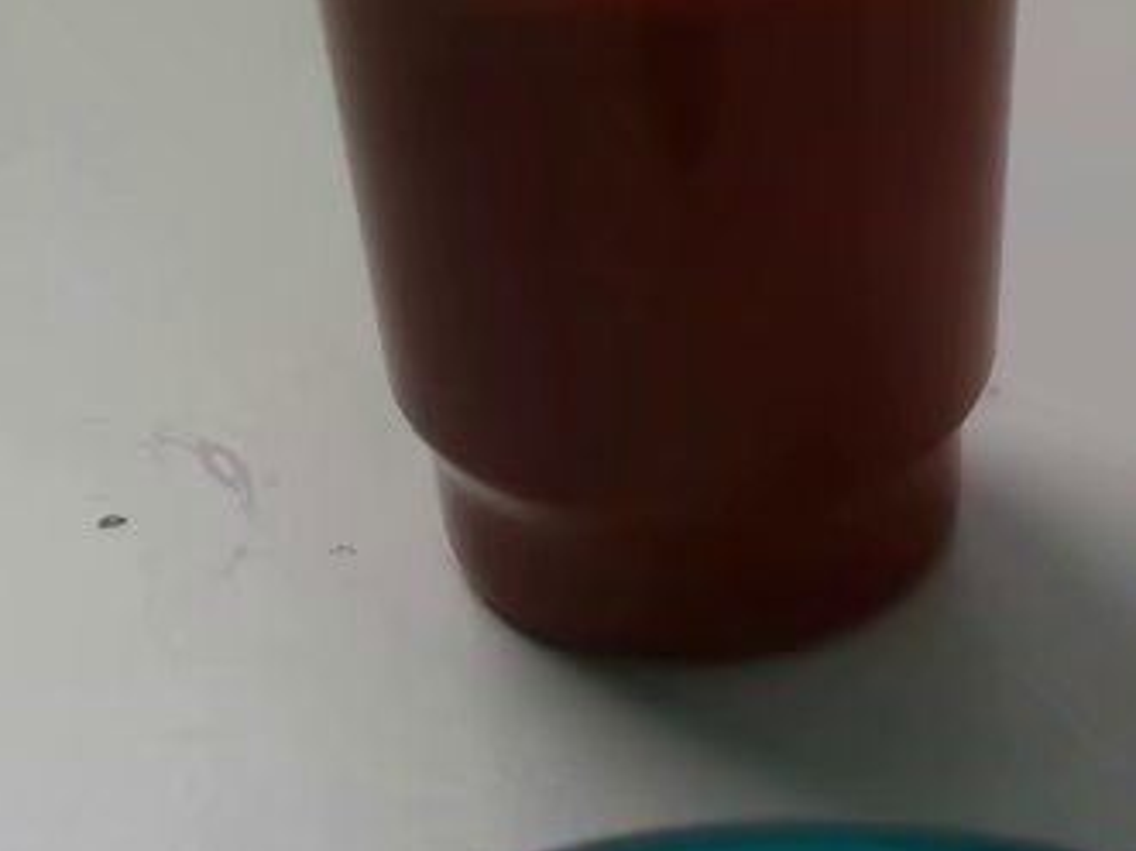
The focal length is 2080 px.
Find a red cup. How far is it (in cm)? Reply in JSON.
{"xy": [664, 224], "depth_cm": 21.3}
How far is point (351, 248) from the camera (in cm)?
33.9
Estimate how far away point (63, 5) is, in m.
0.413
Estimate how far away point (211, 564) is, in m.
0.277
